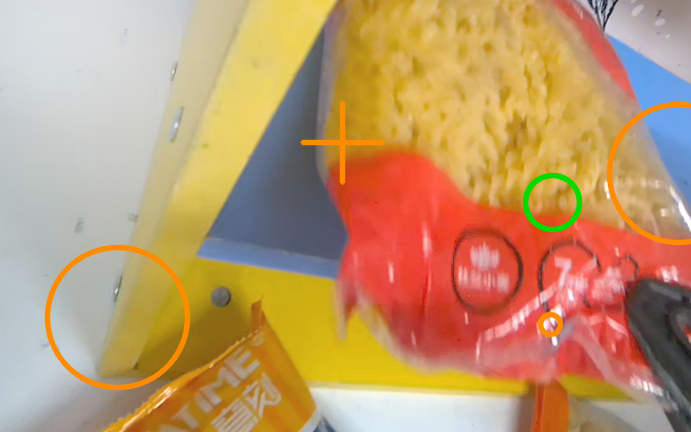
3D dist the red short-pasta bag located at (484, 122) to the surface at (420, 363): 67 millimetres.
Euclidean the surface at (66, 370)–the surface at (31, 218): 69 millimetres.
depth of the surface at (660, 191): 164 millimetres.
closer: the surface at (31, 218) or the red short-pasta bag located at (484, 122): The red short-pasta bag located at (484, 122).
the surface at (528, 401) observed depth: 356 millimetres.
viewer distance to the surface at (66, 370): 270 millimetres.
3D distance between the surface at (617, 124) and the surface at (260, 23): 133 millimetres.
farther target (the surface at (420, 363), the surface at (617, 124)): The surface at (617, 124).
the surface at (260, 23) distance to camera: 93 millimetres.
